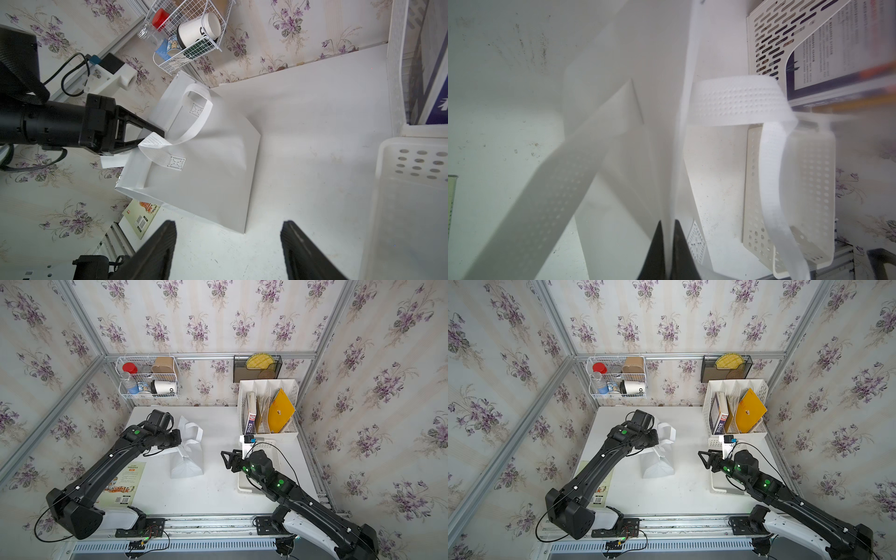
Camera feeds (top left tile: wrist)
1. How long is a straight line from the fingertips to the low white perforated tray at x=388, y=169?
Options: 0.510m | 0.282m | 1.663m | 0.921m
0.282m
